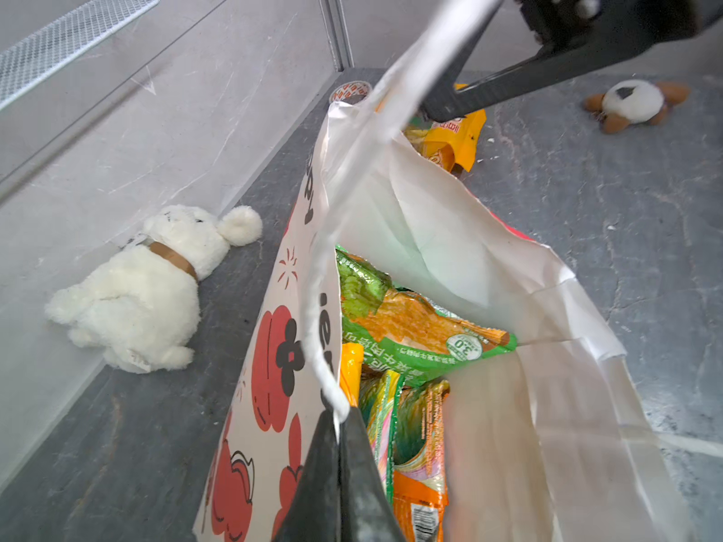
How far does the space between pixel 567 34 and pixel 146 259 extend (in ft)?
1.499

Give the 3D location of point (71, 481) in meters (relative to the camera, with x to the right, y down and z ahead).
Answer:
(-0.353, 0.239, 0.356)

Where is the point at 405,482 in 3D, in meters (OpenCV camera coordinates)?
(0.029, 0.136, 0.219)

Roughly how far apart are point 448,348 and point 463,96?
5.71 inches

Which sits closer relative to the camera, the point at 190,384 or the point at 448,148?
the point at 190,384

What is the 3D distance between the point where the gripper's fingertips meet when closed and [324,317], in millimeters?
33

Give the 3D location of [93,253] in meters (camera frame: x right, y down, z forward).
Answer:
(-0.381, -0.023, 0.404)

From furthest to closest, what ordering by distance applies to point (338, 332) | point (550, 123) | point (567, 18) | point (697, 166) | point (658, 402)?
point (550, 123), point (697, 166), point (658, 402), point (567, 18), point (338, 332)

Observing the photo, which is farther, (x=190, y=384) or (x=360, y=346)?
(x=190, y=384)

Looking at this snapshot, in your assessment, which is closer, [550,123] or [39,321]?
[39,321]

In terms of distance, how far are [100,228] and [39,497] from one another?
317 millimetres

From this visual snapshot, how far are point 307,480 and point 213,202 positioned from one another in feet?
1.871

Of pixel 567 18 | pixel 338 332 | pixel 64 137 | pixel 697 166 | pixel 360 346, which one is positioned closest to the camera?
pixel 338 332

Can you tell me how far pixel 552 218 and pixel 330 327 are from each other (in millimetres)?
410

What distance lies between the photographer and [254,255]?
475 mm

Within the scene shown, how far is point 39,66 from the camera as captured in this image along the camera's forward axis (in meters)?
0.246

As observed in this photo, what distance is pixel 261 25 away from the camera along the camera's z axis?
0.531m

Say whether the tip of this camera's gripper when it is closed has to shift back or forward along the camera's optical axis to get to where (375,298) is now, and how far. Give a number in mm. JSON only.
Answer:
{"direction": "forward", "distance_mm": 105}

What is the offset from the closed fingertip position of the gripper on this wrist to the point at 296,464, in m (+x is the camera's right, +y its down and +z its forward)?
(-0.016, 0.016, 0.011)

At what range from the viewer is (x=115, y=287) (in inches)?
13.94

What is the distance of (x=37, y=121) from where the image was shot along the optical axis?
1.039 ft

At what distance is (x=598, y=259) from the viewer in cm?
36.8

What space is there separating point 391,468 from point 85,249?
0.467 meters

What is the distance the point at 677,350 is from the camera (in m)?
0.312

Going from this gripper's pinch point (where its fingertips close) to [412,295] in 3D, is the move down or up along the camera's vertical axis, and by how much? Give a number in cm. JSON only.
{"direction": "up", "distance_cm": 3.2}

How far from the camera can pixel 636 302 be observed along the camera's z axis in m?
0.339

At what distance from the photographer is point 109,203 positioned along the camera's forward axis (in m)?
0.403
